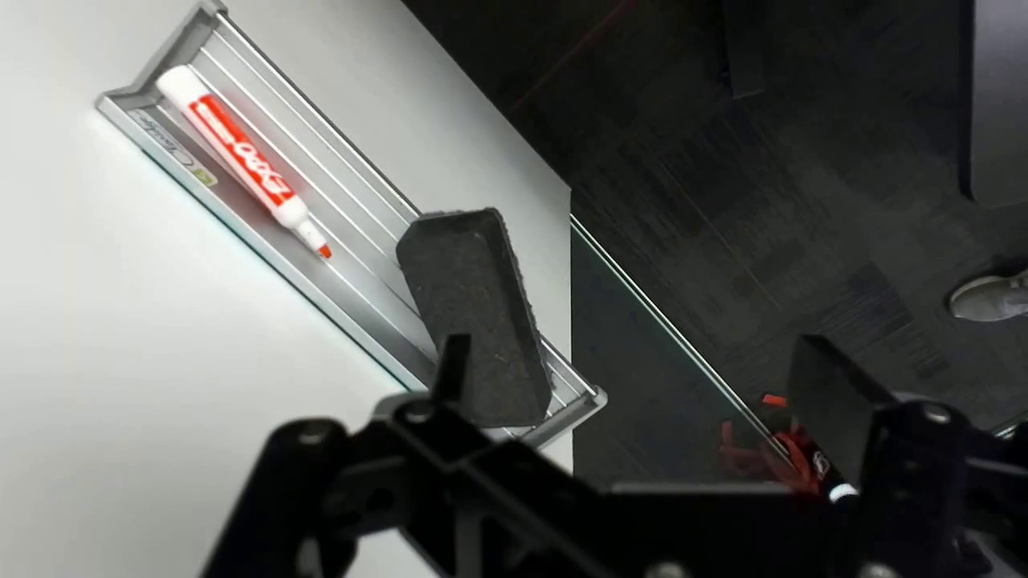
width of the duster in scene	5.6 centimeters.
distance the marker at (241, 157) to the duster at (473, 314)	14.5 centimeters.
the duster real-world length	12.7 centimeters.
